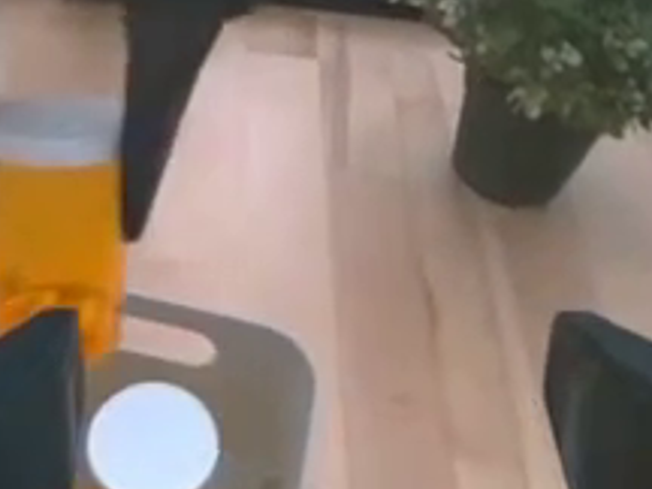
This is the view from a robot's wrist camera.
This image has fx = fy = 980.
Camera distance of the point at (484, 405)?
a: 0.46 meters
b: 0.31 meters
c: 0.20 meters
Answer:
a
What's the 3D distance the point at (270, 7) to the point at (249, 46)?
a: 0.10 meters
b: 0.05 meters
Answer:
b
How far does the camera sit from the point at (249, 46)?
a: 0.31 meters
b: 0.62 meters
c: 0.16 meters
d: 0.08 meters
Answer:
b
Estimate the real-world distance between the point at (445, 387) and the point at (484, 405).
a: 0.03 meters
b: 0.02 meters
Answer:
b
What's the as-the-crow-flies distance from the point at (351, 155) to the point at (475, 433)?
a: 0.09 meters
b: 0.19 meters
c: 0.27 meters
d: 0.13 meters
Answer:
b
